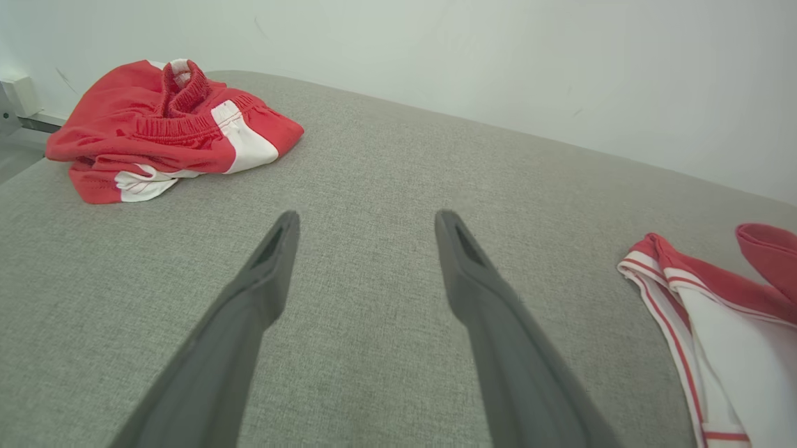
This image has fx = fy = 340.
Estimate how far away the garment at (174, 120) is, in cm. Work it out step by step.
True size ≈ 17.3 cm
Endpoints: (50, 158), (254, 96)
Size in the image = sqrt((254 - 50)^2 + (158 - 96)^2) = 213 px
Depth = focal length * true size / size in the image = 340 * 17.3 / 213 = 27.6 cm
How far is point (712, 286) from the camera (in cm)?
24.7
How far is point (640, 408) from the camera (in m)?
0.194
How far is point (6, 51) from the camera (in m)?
0.713
